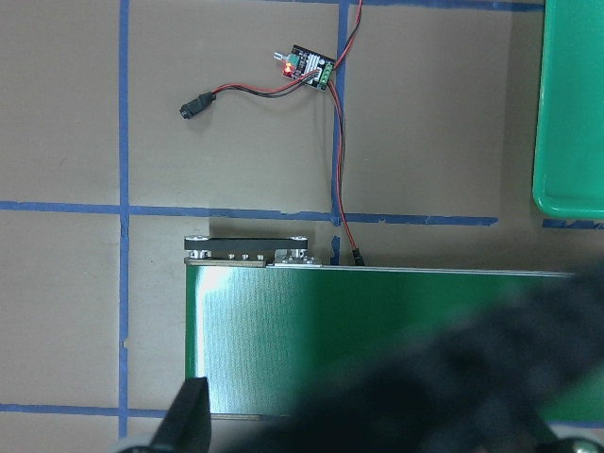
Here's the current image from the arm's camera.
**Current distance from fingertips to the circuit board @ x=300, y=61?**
It's 39.8 cm.

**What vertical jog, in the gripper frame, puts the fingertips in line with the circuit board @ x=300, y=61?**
Move 20.2 cm up.

